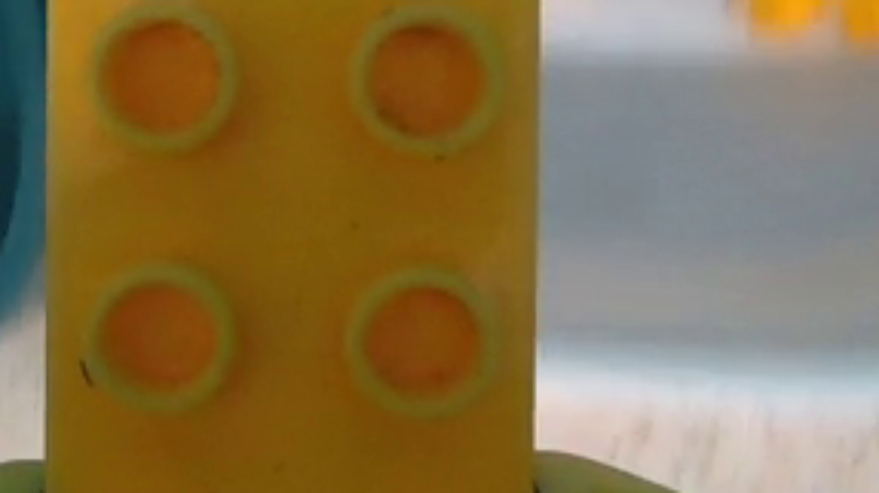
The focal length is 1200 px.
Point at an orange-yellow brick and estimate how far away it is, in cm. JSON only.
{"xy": [222, 160], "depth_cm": 7.4}
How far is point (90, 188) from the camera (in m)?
0.074
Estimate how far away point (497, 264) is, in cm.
7.4
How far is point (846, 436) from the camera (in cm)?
21.7
